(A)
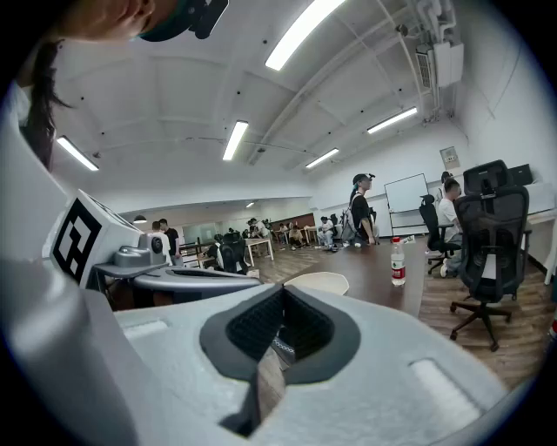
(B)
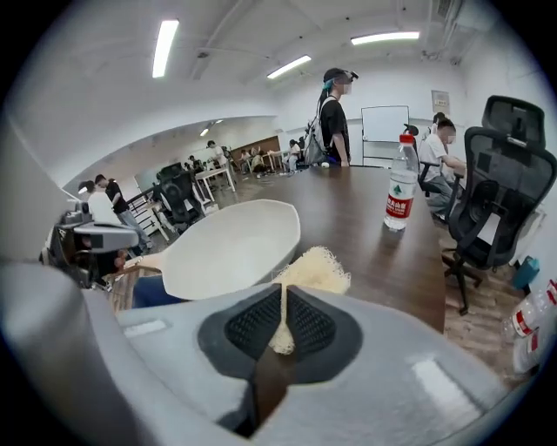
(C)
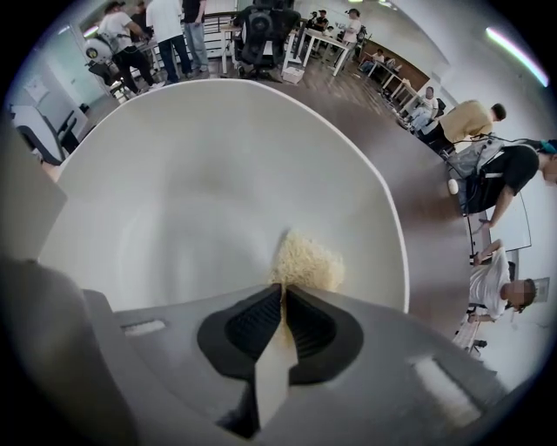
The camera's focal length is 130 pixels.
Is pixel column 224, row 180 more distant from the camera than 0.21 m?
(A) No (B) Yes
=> A
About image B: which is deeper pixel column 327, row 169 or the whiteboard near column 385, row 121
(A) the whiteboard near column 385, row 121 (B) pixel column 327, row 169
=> A
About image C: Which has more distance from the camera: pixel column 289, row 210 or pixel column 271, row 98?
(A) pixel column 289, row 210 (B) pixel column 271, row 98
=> A
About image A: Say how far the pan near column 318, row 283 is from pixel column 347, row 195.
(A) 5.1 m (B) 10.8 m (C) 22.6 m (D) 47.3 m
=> A
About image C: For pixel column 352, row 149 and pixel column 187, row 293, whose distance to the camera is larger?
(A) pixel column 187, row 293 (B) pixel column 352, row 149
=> A
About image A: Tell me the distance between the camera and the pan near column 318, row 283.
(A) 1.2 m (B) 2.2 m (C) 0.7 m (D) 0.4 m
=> C
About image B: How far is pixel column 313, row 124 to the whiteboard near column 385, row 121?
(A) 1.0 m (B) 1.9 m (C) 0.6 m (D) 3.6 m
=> D
